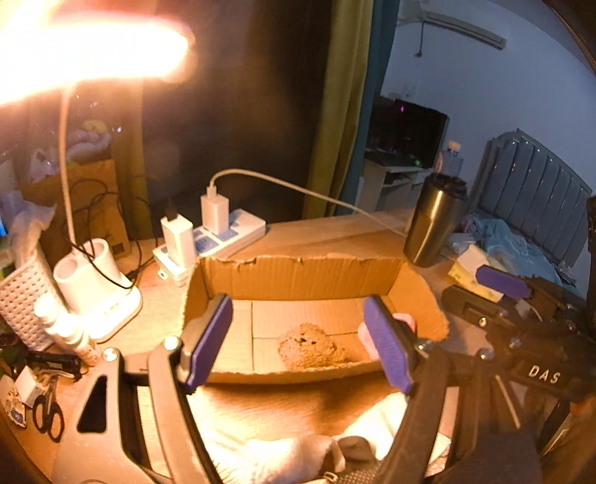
[request] For pixel (x=224, y=226) and pixel (x=171, y=312), whose distance to the camera is larger?
[reply] pixel (x=224, y=226)
[request] For pixel (x=392, y=411) and pixel (x=491, y=236), whose distance to the camera is larger?
[reply] pixel (x=491, y=236)
[request] For pixel (x=375, y=177) and pixel (x=197, y=269), whose distance to the camera is larger?
[reply] pixel (x=375, y=177)
[request] What's the z-distance of pixel (x=233, y=344) from the camera? Give it in centimetres.
[reply] 22.2
[request] need distance pixel (x=171, y=312) to pixel (x=197, y=269)
Give it in centimetres.
[reply] 8.1
